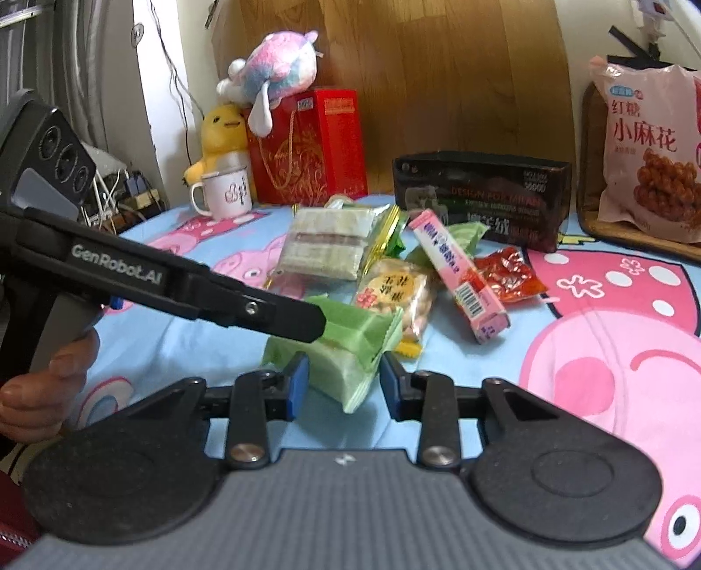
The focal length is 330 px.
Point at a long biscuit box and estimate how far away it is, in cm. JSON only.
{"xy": [456, 274], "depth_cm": 20.7}
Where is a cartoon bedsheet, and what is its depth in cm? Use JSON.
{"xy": [592, 351], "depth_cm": 15.8}
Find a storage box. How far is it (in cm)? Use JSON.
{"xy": [482, 193], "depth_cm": 29.5}
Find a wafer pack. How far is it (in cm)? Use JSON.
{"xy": [327, 250], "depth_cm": 26.6}
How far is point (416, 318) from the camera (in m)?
0.205
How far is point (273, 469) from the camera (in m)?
0.052
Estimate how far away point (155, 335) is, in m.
0.256
